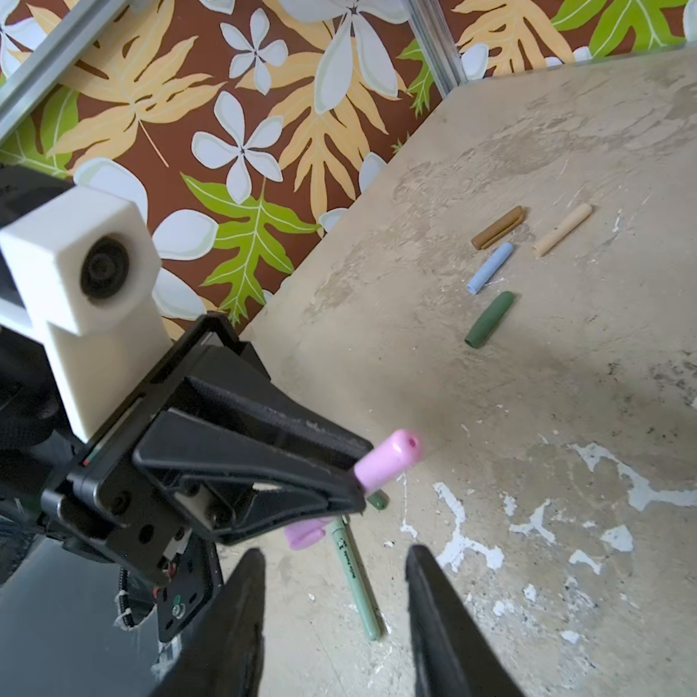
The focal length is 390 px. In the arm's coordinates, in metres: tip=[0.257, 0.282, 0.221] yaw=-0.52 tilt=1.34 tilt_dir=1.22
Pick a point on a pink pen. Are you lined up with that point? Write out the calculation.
Pink pen: pixel (396, 456)
Where the gripper would land if it went straight down: (555, 687)
Offset right in the picture ≈ 0.017 m (measured parallel to the ground, though from here the point appears left of the landing spot)
Offset up in the picture ≈ 0.029 m
Picture right, in the arm's axes = (cos(yaw), sin(yaw)) = (cos(-0.52), sin(-0.52)) = (0.868, -0.497)
Picture up, in the arm's axes = (-sin(yaw), cos(yaw)) = (0.497, 0.868)
Move = offset right · picture right + offset up · picture up = 0.017 · (0.868, -0.497) + 0.029 · (0.497, 0.868) = (0.029, 0.017) m
New position = tip + move = (0.257, 0.282) + (0.029, 0.017) = (0.286, 0.299) m
Distance to move = √(0.029² + 0.017²) = 0.034 m
Lined up (within 0.02 m)? 0.034 ≥ 0.02, so no
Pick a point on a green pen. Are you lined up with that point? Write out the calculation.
Green pen: pixel (342, 535)
Where the gripper would land if it went straight down: (555, 687)
Offset right in the picture ≈ -0.129 m
Offset up in the picture ≈ 0.105 m
Picture right, in the arm's axes = (cos(yaw), sin(yaw)) = (cos(-0.52), sin(-0.52)) = (0.868, -0.497)
Picture up, in the arm's axes = (-sin(yaw), cos(yaw)) = (0.497, 0.868)
Move = offset right · picture right + offset up · picture up = -0.129 · (0.868, -0.497) + 0.105 · (0.497, 0.868) = (-0.060, 0.155) m
New position = tip + move = (0.257, 0.282) + (-0.060, 0.155) = (0.197, 0.437) m
Distance to move = √((-0.060)² + 0.155²) = 0.166 m
Lined up (within 0.02 m)? 0.166 ≥ 0.02, so no
